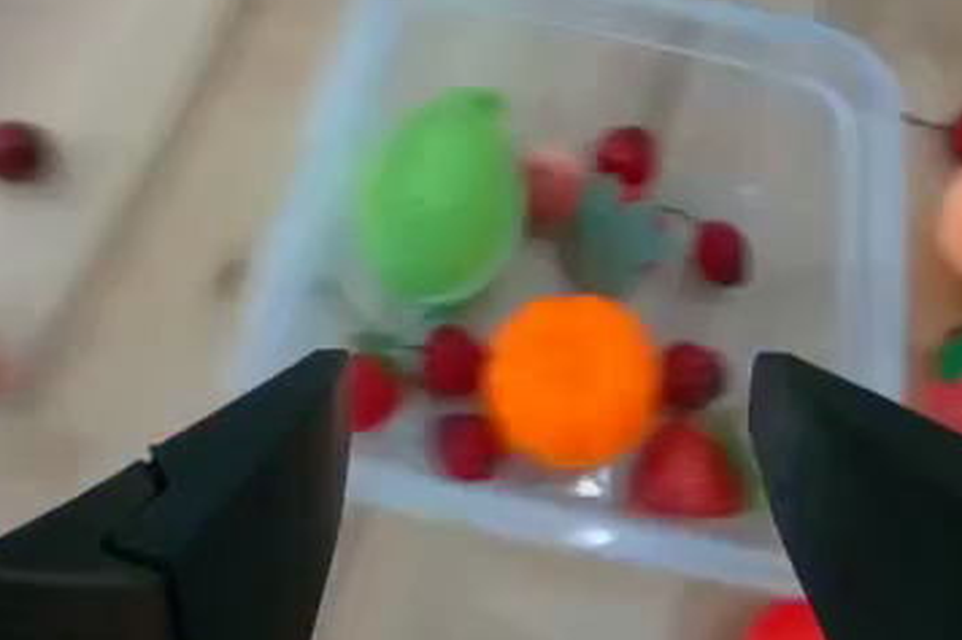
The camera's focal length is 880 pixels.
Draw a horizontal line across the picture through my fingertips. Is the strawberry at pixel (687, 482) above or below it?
below
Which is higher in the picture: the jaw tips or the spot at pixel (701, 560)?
the jaw tips
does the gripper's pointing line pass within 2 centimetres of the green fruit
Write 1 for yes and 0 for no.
0
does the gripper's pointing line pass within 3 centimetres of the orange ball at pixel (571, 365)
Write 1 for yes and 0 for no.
0
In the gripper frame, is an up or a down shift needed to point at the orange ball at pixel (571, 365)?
down
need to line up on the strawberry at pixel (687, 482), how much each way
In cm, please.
5.1 centimetres to the right, 9.7 centimetres down
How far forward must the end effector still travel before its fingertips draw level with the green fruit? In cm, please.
15.2 centimetres
